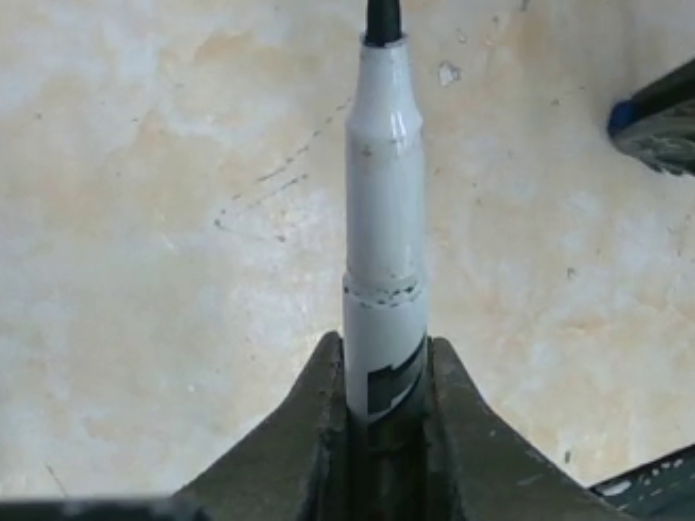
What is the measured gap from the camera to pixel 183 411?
0.25 meters

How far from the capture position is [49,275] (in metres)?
0.23

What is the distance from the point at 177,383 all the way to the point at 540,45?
0.581 ft

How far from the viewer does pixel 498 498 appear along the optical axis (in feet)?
0.26

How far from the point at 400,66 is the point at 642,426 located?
29.5cm

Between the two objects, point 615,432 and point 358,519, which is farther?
point 615,432

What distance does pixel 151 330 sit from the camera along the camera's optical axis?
0.806 ft

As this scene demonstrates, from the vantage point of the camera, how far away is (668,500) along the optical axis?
341mm

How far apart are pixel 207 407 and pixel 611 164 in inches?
7.10

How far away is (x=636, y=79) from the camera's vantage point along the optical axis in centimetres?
32.6

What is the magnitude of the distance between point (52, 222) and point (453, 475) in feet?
0.58

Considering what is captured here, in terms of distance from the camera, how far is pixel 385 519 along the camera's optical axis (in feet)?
0.36

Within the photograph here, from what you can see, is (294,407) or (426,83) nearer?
(294,407)

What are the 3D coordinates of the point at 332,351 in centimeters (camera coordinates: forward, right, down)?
(13.6, -0.2, 1.5)

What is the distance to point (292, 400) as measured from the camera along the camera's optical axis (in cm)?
11.2

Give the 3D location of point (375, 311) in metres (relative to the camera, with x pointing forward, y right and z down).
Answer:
(0.092, 0.003, 0.006)

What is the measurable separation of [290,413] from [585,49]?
0.820ft

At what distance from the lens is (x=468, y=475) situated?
8.5cm

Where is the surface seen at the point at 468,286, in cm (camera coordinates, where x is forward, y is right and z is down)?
(29.4, 4.3, 0.9)

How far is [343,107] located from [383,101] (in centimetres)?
19.4

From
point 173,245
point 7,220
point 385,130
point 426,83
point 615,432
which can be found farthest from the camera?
point 615,432

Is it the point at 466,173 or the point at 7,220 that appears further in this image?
the point at 466,173

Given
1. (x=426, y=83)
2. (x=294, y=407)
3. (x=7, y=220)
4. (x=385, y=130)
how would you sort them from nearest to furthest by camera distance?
(x=385, y=130) < (x=294, y=407) < (x=7, y=220) < (x=426, y=83)
